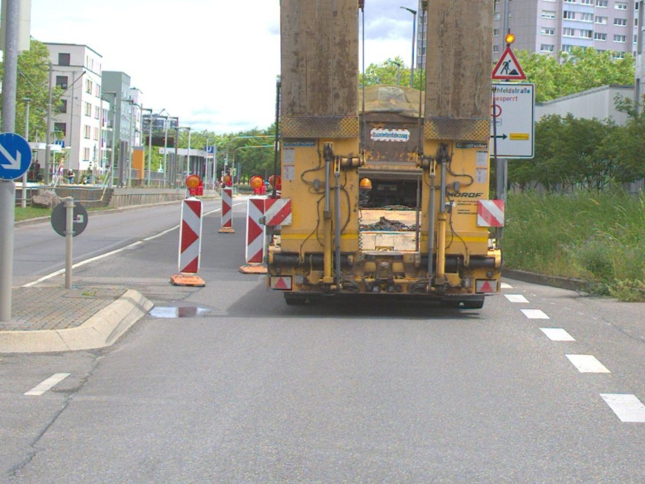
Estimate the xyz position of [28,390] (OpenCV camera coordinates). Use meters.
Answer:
(-2.06, 1.03, 13.66)

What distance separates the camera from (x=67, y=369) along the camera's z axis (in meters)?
15.1

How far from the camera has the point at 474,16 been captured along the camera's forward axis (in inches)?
790

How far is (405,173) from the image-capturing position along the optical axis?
31228 millimetres

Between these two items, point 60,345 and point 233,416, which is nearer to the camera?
point 233,416

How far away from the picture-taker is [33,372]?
14903mm

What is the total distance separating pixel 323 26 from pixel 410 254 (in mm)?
2621

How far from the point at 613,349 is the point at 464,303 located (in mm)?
4204

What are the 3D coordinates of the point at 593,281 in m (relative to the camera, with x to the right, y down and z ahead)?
(3.76, 0.54, 26.72)

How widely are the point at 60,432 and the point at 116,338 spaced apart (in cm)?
573

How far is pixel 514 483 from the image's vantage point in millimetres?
9901

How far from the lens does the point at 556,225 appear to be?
34.2 meters

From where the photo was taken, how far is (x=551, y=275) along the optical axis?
2878cm

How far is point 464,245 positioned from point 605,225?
11178 millimetres

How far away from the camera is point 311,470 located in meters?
10.00

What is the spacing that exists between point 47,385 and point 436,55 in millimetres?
7667

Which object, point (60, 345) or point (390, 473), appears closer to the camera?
point (390, 473)

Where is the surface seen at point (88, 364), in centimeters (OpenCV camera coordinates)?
(-185, 96, 1542)

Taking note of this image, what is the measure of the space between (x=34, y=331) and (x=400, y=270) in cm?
509

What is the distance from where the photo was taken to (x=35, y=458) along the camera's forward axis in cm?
1053

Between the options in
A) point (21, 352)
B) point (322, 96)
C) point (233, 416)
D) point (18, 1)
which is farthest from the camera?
point (322, 96)

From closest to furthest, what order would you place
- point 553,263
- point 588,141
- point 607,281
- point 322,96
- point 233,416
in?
point 233,416, point 322,96, point 607,281, point 553,263, point 588,141

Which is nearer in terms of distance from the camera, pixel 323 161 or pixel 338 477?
pixel 338 477
